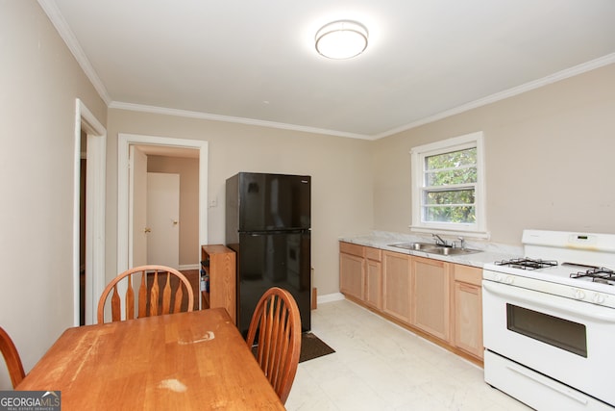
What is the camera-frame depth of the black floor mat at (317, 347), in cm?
271.3
